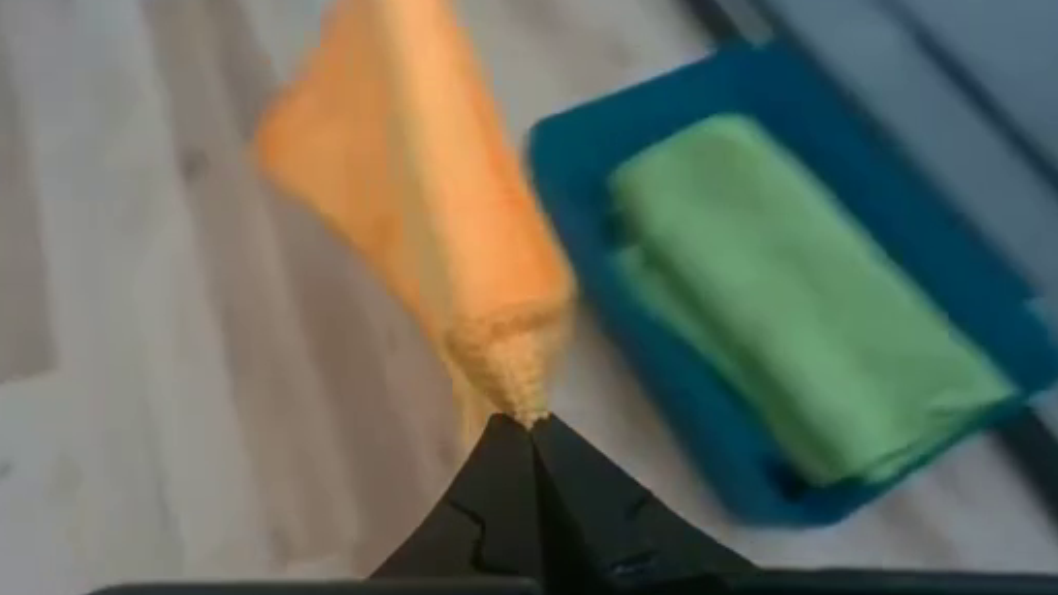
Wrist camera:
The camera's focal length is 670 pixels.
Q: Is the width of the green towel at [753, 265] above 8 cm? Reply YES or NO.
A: YES.
